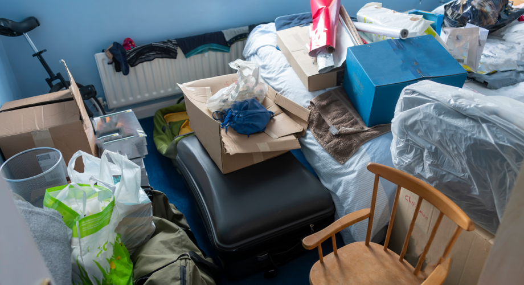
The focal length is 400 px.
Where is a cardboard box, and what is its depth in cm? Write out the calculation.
Pixel: (236, 142)
Opposite edges: (187, 114), (298, 140)
Size in pixels = sqrt((298 - 187)^2 + (140 - 114)^2) = 114 px
True size: about 49.5 cm
Distance from the camera = focal length * true size / size in pixels = 400 * 49.5 / 114 = 173.7 cm
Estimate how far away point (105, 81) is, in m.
2.360
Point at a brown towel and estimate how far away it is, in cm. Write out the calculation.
Pixel: (340, 125)
Opposite edges: (311, 100), (361, 145)
Size in pixels = sqrt((361 - 311)^2 + (145 - 100)^2) = 67 px
True size: about 29.8 cm
Distance from the camera = focal length * true size / size in pixels = 400 * 29.8 / 67 = 177.9 cm
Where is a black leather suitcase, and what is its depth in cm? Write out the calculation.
Pixel: (255, 208)
Opposite edges: (180, 171), (315, 231)
Size in pixels = sqrt((315 - 180)^2 + (231 - 171)^2) = 148 px
True size: about 59.9 cm
Distance from the camera = focal length * true size / size in pixels = 400 * 59.9 / 148 = 161.9 cm
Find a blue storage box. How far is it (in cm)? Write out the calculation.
Pixel: (394, 73)
Opposite edges: (344, 89), (450, 55)
Size in pixels = sqrt((450 - 344)^2 + (89 - 55)^2) = 111 px
True size: about 47.5 cm
Distance from the camera = focal length * true size / size in pixels = 400 * 47.5 / 111 = 171.2 cm
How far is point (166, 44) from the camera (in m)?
2.411
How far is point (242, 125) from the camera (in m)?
1.680
